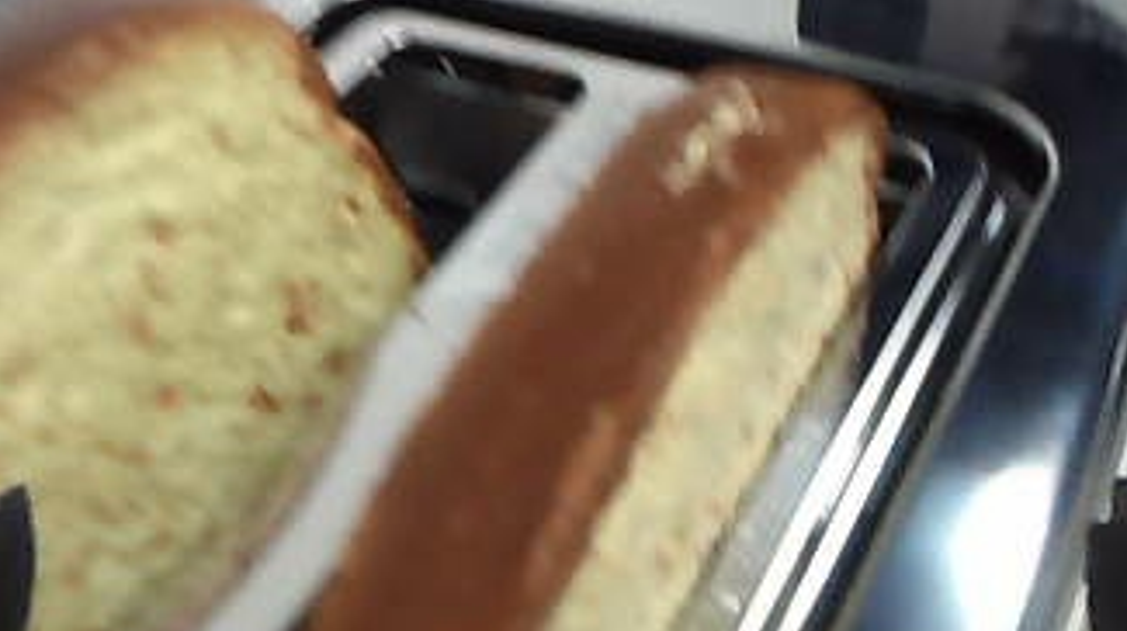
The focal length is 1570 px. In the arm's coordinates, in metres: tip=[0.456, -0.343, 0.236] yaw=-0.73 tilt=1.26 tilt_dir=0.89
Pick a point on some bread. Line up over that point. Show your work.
Bread: at (580, 497)
Spot straight below the gripper: (570, 545)
Gap right in the picture ≈ 0.001 m
Gap up in the picture ≈ 0.003 m
Picture right, in the arm's axes = (cos(yaw), sin(yaw)) = (cos(-0.73), sin(-0.73)) = (0.745, -0.667)
Picture up, in the arm's axes = (-sin(yaw), cos(yaw)) = (0.667, 0.745)
Move = gap right · picture right + gap up · picture up = 0.001 · (0.745, -0.667) + 0.003 · (0.667, 0.745) = (0.003, 0.002) m
Goal = tip + move = (0.456, -0.343) + (0.003, 0.002) = (0.459, -0.341) m
Distance to move = √(0.003² + 0.002²) = 0.004 m
Already lined up (within 0.02 m)? 0.004 < 0.02, so yes
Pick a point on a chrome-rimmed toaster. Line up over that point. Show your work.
Chrome-rimmed toaster: at (979, 497)
Spot straight below the gripper: (570, 545)
Gap right in the picture ≈ 0.041 m
Gap up in the picture ≈ 0.031 m
Picture right, in the arm's axes = (cos(yaw), sin(yaw)) = (cos(-0.73), sin(-0.73)) = (0.745, -0.667)
Picture up, in the arm's axes = (-sin(yaw), cos(yaw)) = (0.667, 0.745)
Move = gap right · picture right + gap up · picture up = 0.041 · (0.745, -0.667) + 0.031 · (0.667, 0.745) = (0.051, -0.004) m
Goal = tip + move = (0.456, -0.343) + (0.051, -0.004) = (0.507, -0.347) m
Distance to move = √(0.051² + (-0.004)²) = 0.051 m
Already lined up (within 0.02 m)? 0.051 ≥ 0.02, so no
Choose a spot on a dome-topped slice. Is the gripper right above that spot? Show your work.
Dome-topped slice: at (29, 341)
Spot straight below the gripper: (570, 545)
Gap right in the picture ≈ -0.065 m
Gap up in the picture ≈ 0.047 m
Picture right, in the arm's axes = (cos(yaw), sin(yaw)) = (cos(-0.73), sin(-0.73)) = (0.745, -0.667)
Picture up, in the arm's axes = (-sin(yaw), cos(yaw)) = (0.667, 0.745)
Move = gap right · picture right + gap up · picture up = -0.065 · (0.745, -0.667) + 0.047 · (0.667, 0.745) = (-0.017, 0.078) m
Goal = tip + move = (0.456, -0.343) + (-0.017, 0.078) = (0.439, -0.265) m
Distance to move = √((-0.017)² + 0.078²) = 0.080 m
Lined up (within 0.02 m)? 0.080 ≥ 0.02, so no
